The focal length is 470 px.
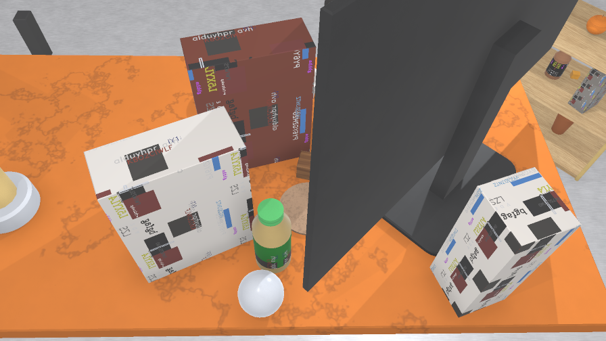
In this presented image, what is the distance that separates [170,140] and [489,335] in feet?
4.416

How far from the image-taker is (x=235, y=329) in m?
0.581

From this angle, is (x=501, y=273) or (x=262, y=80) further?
(x=262, y=80)

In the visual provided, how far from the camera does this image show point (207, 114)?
1.683 ft

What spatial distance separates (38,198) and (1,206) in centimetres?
5.1

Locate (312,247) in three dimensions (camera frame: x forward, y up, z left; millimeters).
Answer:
(433, -71, -9)

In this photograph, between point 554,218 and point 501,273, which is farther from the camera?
point 501,273

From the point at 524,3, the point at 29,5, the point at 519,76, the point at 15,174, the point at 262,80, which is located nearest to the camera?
the point at 524,3

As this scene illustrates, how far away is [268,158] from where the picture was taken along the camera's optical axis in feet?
2.347

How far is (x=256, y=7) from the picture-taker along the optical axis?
8.005 ft

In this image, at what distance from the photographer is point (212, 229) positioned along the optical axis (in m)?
0.583

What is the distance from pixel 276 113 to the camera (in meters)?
0.640

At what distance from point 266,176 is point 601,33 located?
1502 millimetres

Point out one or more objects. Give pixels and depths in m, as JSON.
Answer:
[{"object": "ball", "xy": [260, 293], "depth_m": 0.550}, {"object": "monitor", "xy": [412, 113], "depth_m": 0.416}, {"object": "box", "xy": [176, 191], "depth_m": 0.492}]

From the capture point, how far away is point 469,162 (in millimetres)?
661

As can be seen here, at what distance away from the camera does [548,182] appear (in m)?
0.721

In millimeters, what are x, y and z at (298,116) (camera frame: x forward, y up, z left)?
(659, 75, 6)

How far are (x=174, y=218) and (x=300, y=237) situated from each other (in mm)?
194
